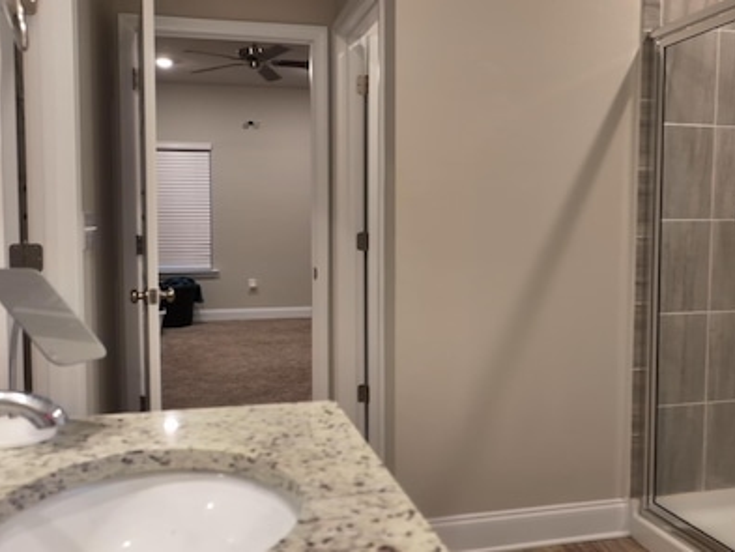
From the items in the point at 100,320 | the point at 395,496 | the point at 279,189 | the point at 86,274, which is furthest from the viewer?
the point at 279,189

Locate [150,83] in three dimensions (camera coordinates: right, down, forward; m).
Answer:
(-0.68, -0.60, 2.36)

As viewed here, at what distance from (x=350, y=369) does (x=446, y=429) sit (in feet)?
2.96

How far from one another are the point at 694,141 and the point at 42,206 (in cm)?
216

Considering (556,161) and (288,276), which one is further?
(288,276)

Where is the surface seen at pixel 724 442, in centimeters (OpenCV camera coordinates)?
(132, 62, 274)

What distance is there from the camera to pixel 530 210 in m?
2.66

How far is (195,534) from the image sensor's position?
1.04 metres

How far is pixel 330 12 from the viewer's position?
3474 millimetres

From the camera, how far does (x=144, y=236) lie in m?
2.52

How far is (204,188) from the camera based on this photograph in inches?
309

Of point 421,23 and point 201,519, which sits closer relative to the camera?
point 201,519

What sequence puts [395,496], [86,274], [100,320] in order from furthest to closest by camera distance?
[100,320]
[86,274]
[395,496]

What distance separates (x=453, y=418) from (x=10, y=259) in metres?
1.61

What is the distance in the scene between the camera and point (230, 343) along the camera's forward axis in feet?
22.2

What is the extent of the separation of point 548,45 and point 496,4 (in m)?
0.24

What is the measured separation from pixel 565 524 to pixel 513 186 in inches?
49.9

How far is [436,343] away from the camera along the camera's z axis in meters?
2.63

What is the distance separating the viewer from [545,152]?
104 inches

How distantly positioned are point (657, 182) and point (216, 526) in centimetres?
220

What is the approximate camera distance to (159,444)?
1139 millimetres

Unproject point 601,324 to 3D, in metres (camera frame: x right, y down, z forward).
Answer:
(0.87, 0.18, 2.75)

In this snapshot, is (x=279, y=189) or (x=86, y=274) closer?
(x=86, y=274)
